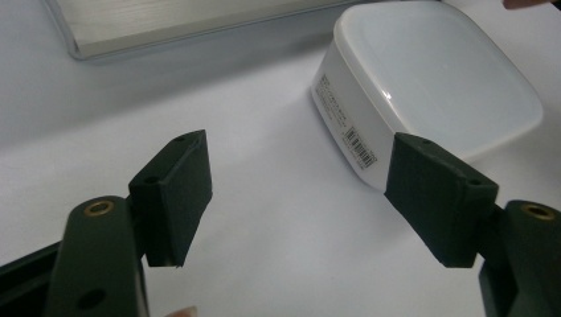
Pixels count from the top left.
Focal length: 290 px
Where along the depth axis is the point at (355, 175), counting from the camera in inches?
8

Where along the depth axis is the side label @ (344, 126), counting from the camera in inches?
7

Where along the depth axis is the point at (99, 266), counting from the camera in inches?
2

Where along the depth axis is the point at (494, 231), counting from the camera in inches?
3

